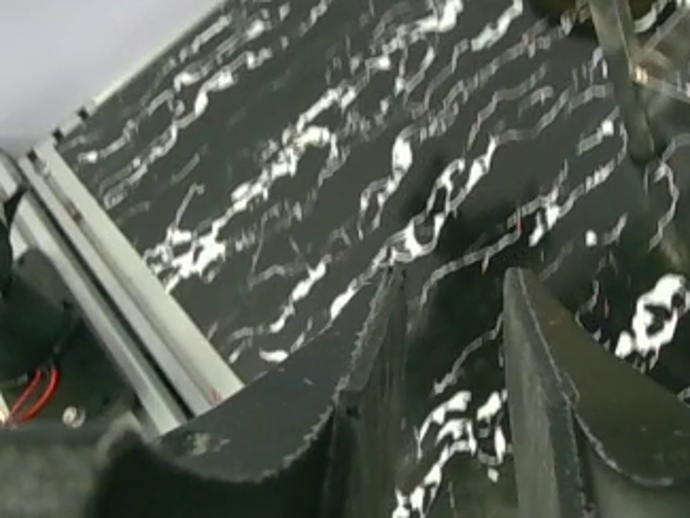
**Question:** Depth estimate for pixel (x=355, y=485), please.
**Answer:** 96 mm

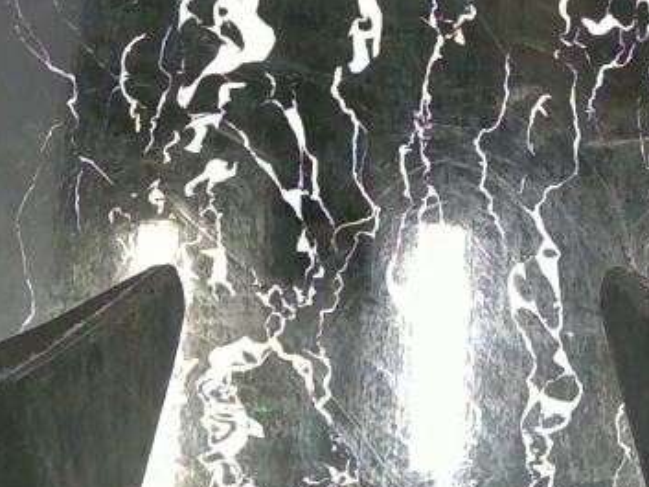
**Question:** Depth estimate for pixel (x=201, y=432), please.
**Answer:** 314 mm

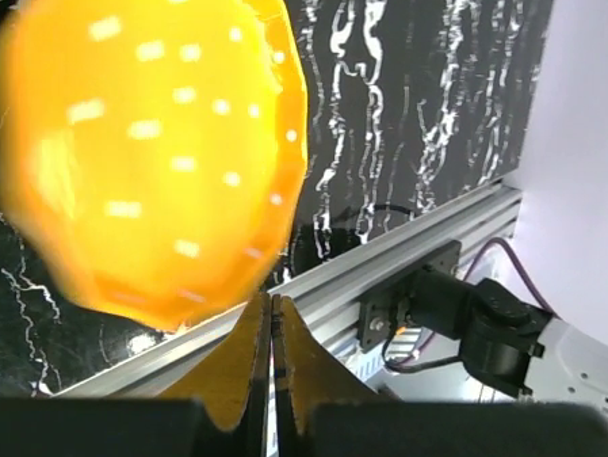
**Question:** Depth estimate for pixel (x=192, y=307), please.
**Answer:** 293 mm

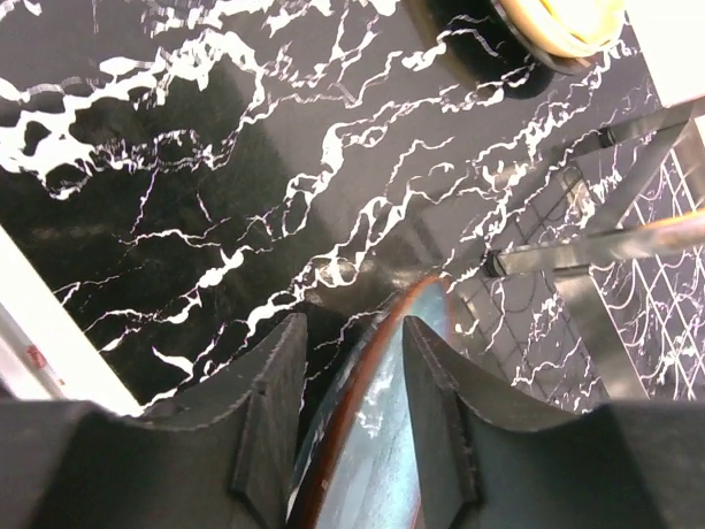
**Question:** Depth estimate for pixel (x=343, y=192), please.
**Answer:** 294 mm

